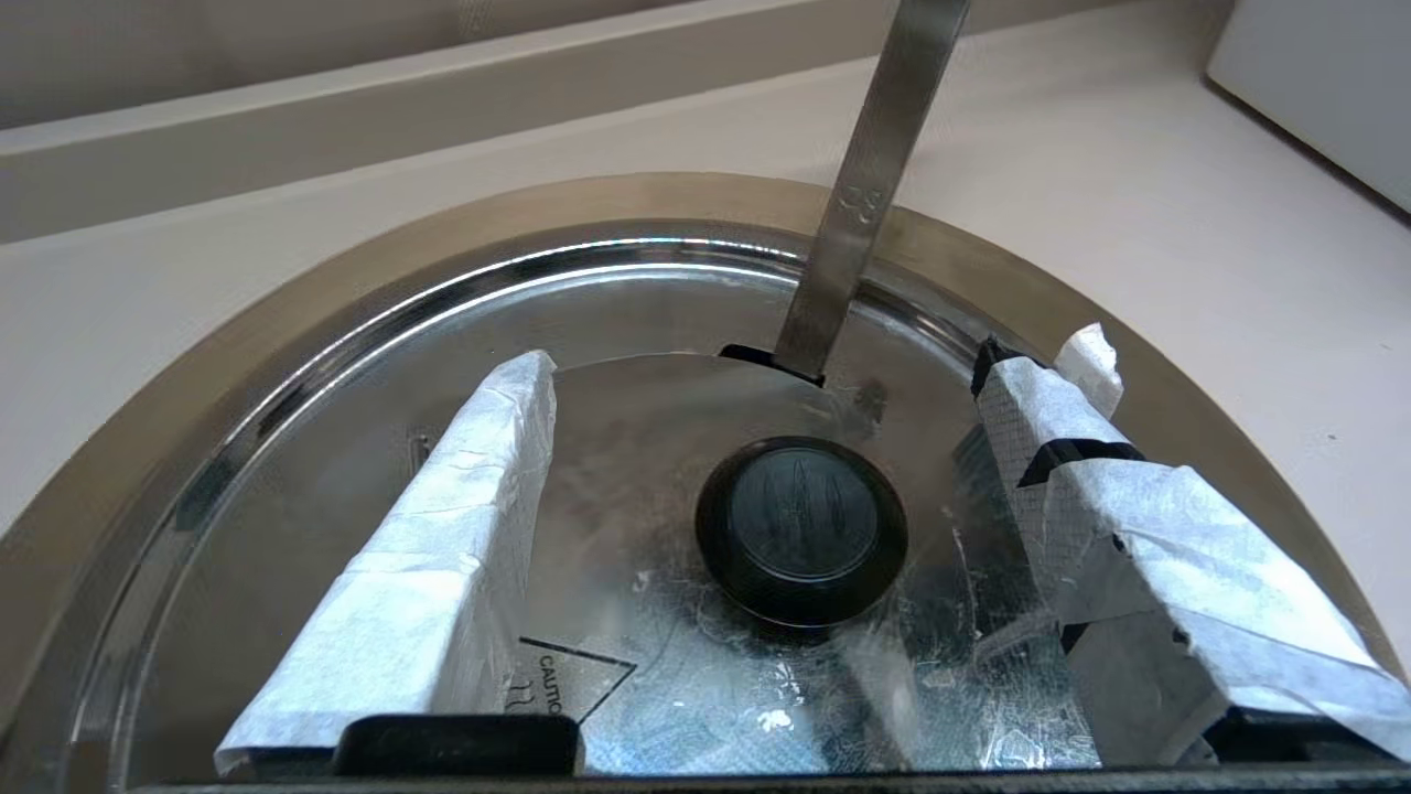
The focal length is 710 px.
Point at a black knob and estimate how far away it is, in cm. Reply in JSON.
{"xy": [801, 530], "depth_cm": 14.9}
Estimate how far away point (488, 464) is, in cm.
9.1
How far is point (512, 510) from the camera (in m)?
0.090
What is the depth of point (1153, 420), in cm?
17.0
